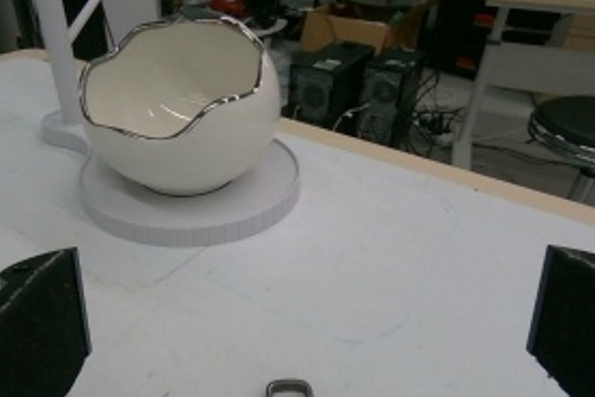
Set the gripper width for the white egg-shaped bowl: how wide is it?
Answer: 123 millimeters.
